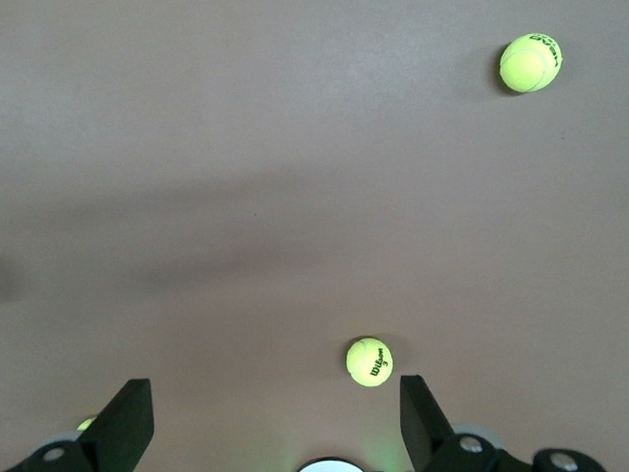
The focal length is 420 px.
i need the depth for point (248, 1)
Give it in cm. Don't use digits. fifty-two centimetres
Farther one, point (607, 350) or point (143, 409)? point (607, 350)
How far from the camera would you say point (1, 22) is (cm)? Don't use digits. fifty-three centimetres
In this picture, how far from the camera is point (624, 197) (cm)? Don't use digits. fifty-nine centimetres
